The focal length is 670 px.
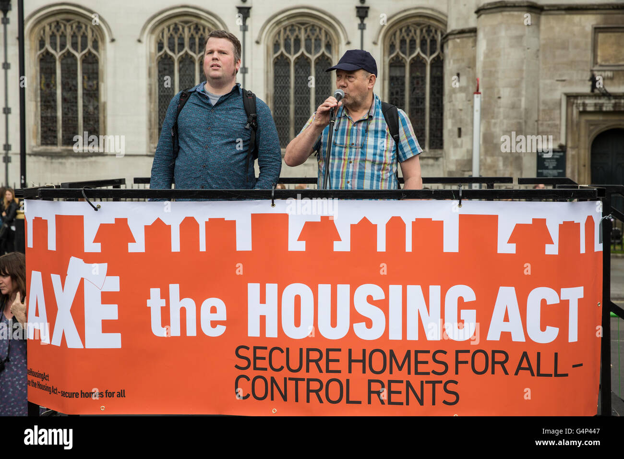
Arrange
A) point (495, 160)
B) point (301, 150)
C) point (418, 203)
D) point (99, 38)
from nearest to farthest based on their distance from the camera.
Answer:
point (418, 203)
point (301, 150)
point (495, 160)
point (99, 38)

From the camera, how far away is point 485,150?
1592 cm

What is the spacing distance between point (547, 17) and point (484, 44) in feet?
5.49

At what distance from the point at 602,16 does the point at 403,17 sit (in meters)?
5.31

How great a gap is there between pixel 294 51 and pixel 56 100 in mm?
7066

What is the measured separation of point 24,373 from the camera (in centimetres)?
356

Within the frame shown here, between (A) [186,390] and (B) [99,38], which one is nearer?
(A) [186,390]

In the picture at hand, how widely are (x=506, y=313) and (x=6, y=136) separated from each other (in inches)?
747

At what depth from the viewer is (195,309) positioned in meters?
2.85

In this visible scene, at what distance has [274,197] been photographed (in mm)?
2785

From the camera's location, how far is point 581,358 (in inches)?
111

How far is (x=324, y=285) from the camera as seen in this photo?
9.20ft

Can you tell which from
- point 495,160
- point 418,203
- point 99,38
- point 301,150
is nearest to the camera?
point 418,203

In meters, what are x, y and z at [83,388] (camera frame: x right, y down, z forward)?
(-0.98, 0.68, 2.88)

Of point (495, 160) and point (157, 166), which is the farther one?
point (495, 160)

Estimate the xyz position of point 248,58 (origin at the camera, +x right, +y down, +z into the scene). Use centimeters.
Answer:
(-179, -484, 1897)

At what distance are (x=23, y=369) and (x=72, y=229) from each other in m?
1.14

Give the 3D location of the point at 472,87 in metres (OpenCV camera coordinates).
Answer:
(4.12, -3.65, 17.22)

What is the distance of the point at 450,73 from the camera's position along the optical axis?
17438 millimetres

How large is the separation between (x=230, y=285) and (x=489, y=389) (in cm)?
116

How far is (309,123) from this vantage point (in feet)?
11.1

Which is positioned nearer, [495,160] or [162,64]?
[495,160]

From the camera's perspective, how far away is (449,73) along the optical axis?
17.5 m
